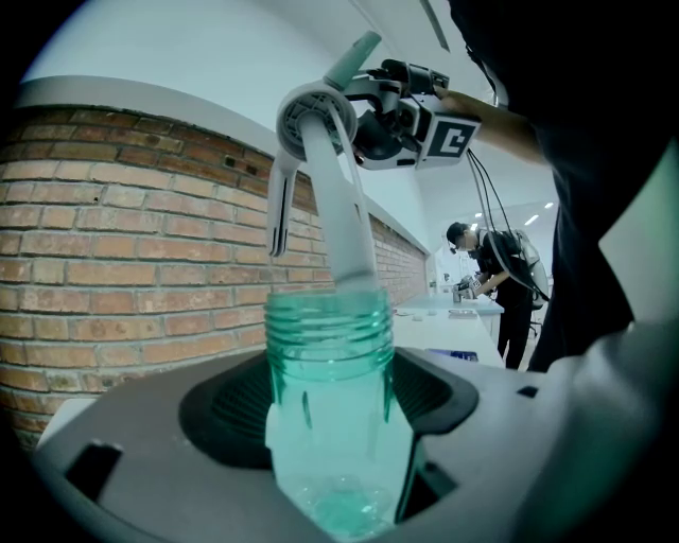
**Is the spray bottle @ <330, 349> more distant from the camera than 40 millimeters? (yes/no)**
yes

**How much farther away does pixel <402, 259> sit than the thin trigger @ <278, 211>, in mm?**
About 1444 millimeters further away.

**How far into the scene is pixel <388, 226>, counting from the camera, in mm?**
Looks like 1344 millimeters.

**Say the depth of pixel <266, 259>. I need it in mm.**
The depth is 478 millimeters.

**What depth does the camera see pixel <388, 145> at, in mm?**
Estimated at 141 millimeters.

